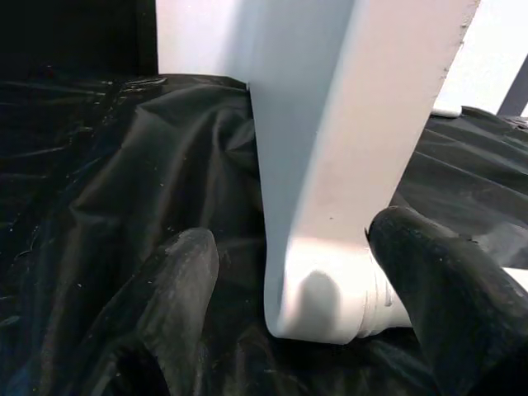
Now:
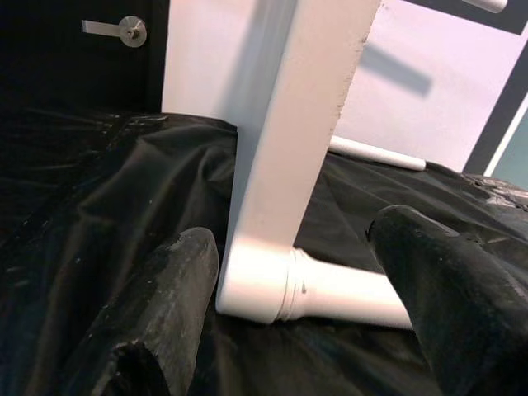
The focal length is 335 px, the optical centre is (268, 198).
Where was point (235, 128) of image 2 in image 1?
[244, 85]
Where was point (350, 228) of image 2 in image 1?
[401, 196]
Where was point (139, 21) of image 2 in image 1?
out of view
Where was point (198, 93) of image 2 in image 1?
[198, 48]
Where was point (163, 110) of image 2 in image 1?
[161, 72]
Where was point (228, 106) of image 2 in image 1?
[233, 60]
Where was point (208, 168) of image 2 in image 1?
[223, 136]
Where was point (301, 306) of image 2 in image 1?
[383, 318]
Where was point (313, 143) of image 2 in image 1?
[416, 94]
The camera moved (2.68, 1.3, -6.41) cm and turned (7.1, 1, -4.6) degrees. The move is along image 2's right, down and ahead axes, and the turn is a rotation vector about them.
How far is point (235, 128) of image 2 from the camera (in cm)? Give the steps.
Same point in image 1: (244, 85)
Lens distortion: small
Without the rotation = (244, 85) rotated by (-7.1, -1, 4.6) degrees = (246, 128)
Parallax in x = 246 - 235 = 11 px
Pixels from centre = 246 - 268 = -22 px
Depth = (focal length * move right - pixels from centre * move ahead) / parallax = (335 * 2.68 - (-22) * (-6.41)) / 11 = (897.8 - 141.02) / 11 = 756.78 / 11 = 68.8 cm
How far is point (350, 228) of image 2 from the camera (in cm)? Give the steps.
Same point in image 1: (401, 196)
Lens distortion: small
Without the rotation = (401, 196) rotated by (-7.1, -1, 4.6) degrees = (393, 248)
Parallax in x = 393 - 350 = 43 px
Pixels from centre = 393 - 268 = 125 px
Depth = (focal length * move right - pixels from centre * move ahead) / parallax = (335 * 2.68 - 125 * (-6.41)) / 43 = (897.8 - (-801.25)) / 43 = 1699.05 / 43 = 39.5 cm
